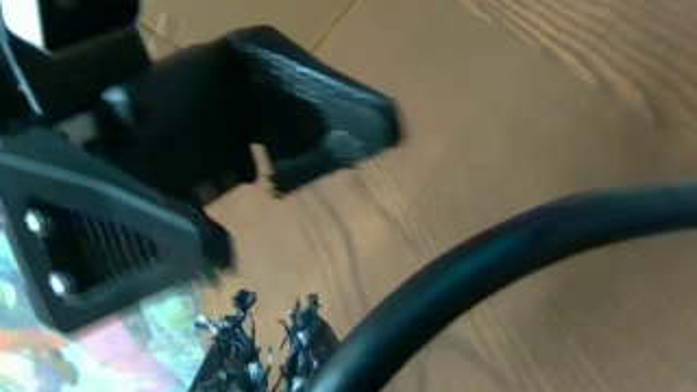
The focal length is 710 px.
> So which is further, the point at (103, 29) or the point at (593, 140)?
point at (593, 140)
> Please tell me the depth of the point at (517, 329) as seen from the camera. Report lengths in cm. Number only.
47.8
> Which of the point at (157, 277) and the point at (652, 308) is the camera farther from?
point at (652, 308)
